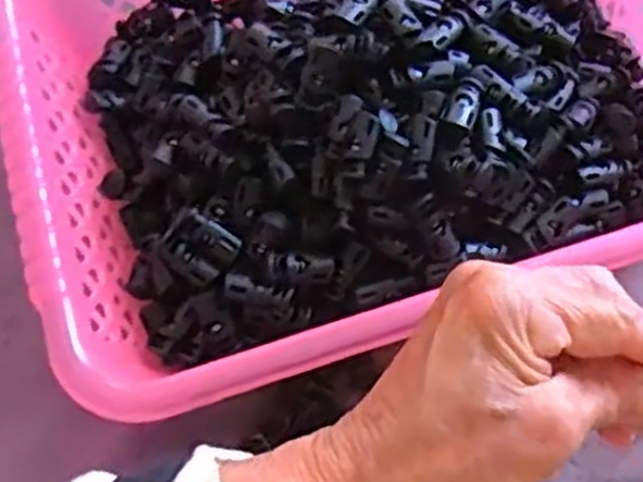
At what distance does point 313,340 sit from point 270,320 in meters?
0.037

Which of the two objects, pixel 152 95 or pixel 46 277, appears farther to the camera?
pixel 152 95

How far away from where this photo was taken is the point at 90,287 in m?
0.340

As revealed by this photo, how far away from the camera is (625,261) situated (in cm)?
31.0

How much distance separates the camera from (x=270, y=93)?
34.3cm

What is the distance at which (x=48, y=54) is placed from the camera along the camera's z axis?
14.89 inches

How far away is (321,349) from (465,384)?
8.9 centimetres

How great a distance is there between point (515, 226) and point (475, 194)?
28 mm

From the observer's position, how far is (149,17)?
0.408 meters

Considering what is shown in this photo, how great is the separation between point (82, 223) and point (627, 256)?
0.220 meters

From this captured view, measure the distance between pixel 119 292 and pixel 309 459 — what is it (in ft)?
0.466

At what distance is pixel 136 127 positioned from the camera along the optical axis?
0.379m

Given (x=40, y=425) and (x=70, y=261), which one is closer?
(x=70, y=261)

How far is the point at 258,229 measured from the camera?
0.341 m

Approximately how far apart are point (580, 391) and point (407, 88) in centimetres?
15.2

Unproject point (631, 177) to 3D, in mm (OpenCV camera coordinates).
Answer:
(146, -30, 371)

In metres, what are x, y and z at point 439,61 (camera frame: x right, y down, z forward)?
(0.050, -0.076, 0.342)

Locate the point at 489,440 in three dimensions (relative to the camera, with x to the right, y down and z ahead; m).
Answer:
(0.047, 0.055, 0.227)

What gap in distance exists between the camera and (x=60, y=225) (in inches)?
13.32

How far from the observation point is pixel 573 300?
239mm
